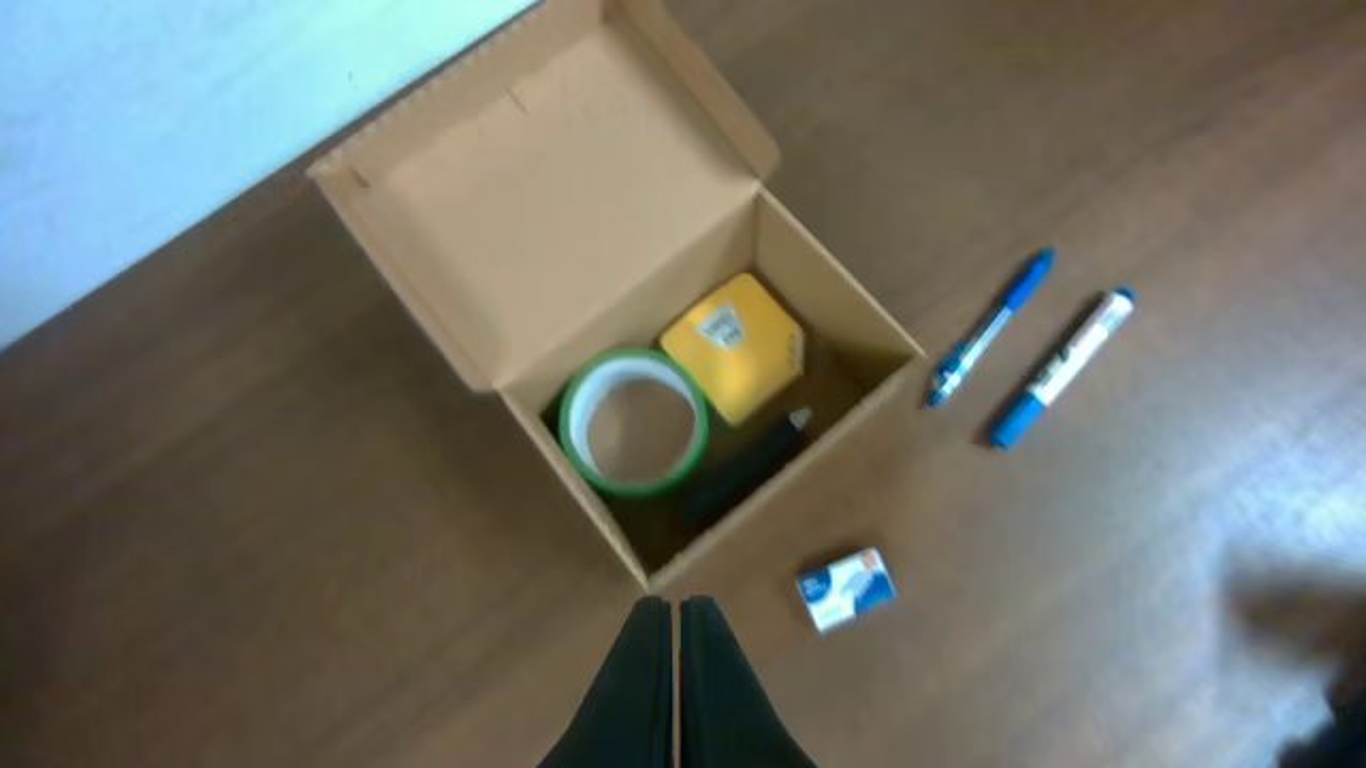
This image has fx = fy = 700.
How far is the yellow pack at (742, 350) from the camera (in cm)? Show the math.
True size ≈ 8.0 cm
Edge pixels: (701, 303), (778, 391)
Apparent size = √((778 − 701)² + (391 − 303)²) = 117 px
Distance = focal length × true size ÷ apparent size = 700 × 8.0 ÷ 117 = 47.9 cm
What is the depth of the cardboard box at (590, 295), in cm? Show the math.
True size ≈ 21.0 cm
Edge pixels: (472, 387), (775, 152)
Apparent size = √((775 − 472)² + (387 − 152)²) = 383 px
Distance = focal length × true size ÷ apparent size = 700 × 21.0 ÷ 383 = 38.4 cm
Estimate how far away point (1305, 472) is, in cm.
43.0
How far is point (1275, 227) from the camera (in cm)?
47.5
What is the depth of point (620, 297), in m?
0.398
